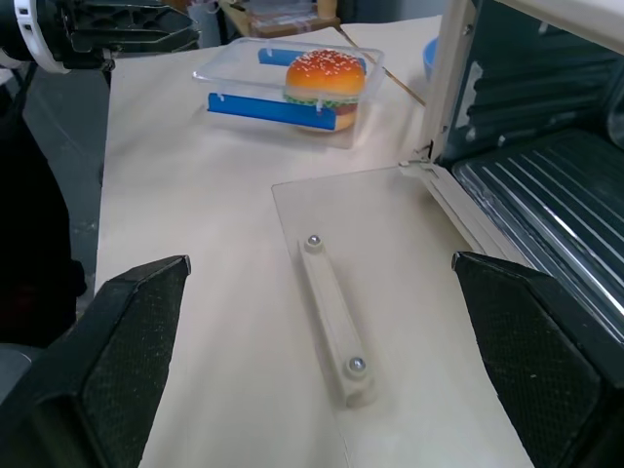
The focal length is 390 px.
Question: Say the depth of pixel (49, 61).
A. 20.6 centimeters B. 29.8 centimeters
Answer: B. 29.8 centimeters

